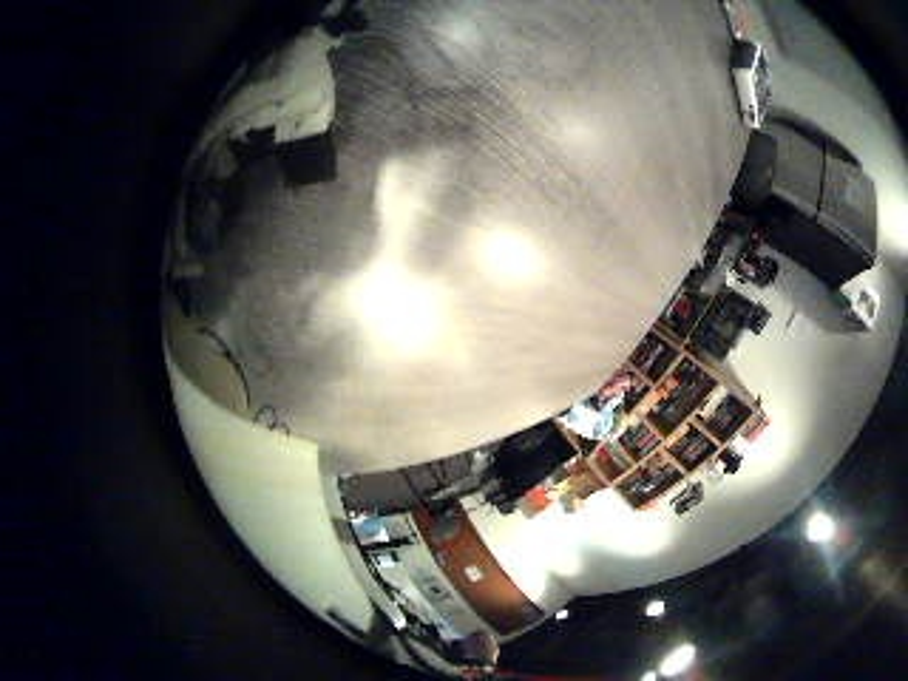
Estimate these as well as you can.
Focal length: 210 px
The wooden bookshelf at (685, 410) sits 153.1 cm from the camera.
